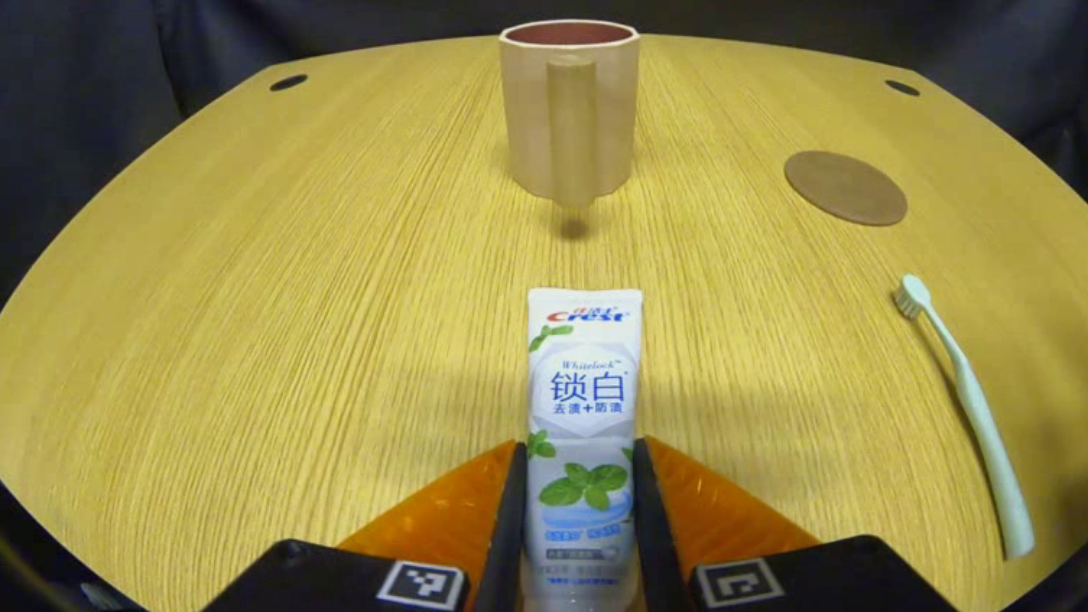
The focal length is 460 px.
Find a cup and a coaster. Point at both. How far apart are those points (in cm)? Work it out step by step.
Cup: at (571, 172), depth ≈ 21.1 cm
Coaster: at (835, 179), depth ≈ 27.5 cm
Difference in the image plane ≈ 17.7 cm
Depth difference = 27.5 - 21.1 = 6.4 cm
Distance = √(difference in the image plane² + depth difference²) = √(17.7² + 6.4²) = 18.8 cm
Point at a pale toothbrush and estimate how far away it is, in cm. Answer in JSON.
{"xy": [912, 299], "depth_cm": 18.3}
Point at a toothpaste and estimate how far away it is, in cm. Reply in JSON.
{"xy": [584, 321], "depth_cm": 14.1}
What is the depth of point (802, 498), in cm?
13.0
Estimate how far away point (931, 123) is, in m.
0.374
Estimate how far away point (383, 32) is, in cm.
54.1
